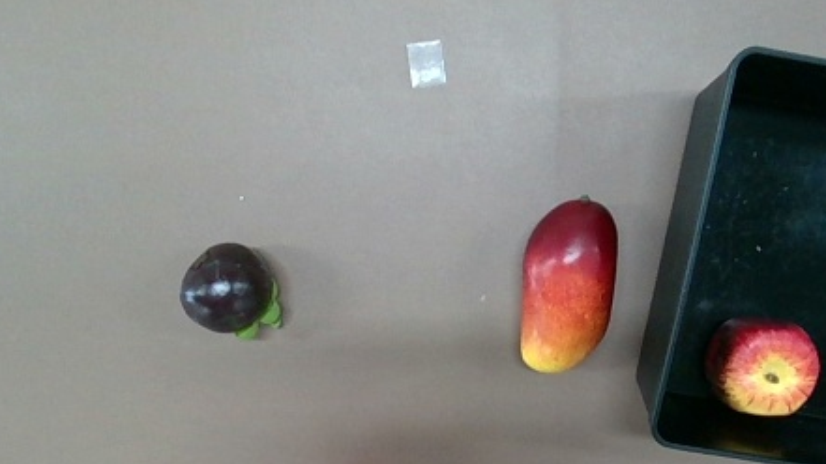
Operator: Hit the mango sideways toward the nearest side edge of the frame. Which way is that, left or right?
Robot: Right
Operator: The mango gets reached by a sideways scan starting at the image centre if the scan goes which way, left or right?
Robot: Right
Operator: In which direction, right or left, would the box near (688, 223) travel across the frame if it were taken away from the middle?
Robot: Right
Operator: The box near (688, 223) would fall on which page of a book spread, right or left, if the image is printed as-is?
Robot: Right
